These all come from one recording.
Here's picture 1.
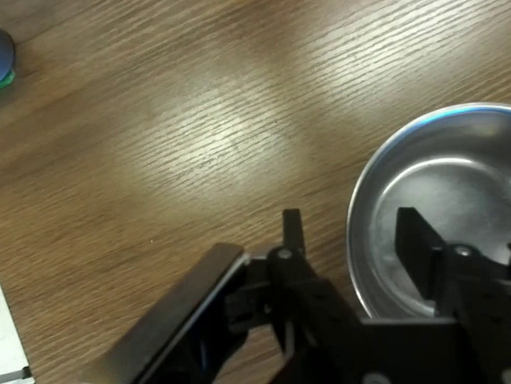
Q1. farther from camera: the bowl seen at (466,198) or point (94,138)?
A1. point (94,138)

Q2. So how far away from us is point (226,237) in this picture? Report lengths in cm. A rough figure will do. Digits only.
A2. 24

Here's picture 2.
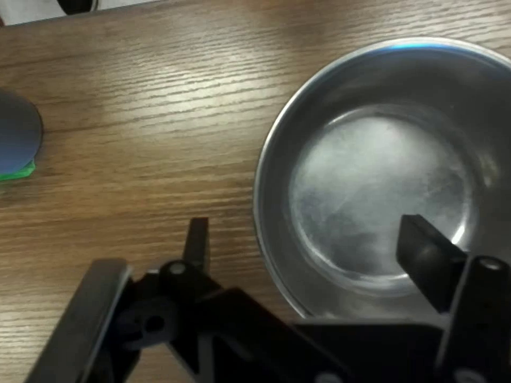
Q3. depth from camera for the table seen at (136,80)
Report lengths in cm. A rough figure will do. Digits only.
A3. 20

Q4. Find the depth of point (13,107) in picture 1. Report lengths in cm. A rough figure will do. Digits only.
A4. 27

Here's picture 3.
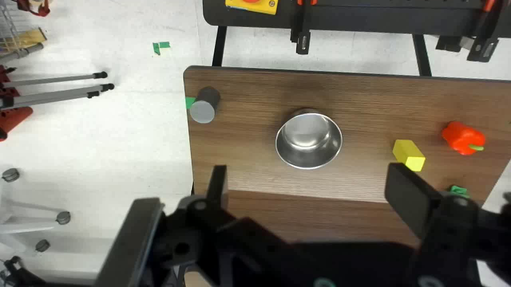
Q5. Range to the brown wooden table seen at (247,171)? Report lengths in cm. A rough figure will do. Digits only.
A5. 63

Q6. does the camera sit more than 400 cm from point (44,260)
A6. no

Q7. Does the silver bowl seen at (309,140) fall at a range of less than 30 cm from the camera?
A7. no

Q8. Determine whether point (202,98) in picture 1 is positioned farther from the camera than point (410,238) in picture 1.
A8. yes

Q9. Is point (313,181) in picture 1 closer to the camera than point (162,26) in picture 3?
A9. yes

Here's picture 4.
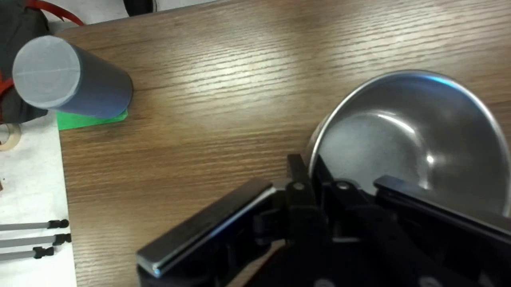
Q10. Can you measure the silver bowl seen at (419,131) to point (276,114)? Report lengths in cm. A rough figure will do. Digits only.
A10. 10

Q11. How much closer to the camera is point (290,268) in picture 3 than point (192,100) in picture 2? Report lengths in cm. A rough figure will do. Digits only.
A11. 13

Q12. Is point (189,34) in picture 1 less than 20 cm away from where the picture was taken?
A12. no

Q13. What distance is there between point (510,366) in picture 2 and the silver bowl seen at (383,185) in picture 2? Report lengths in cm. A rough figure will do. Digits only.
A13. 13

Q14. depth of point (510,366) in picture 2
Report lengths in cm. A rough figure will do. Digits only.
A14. 7

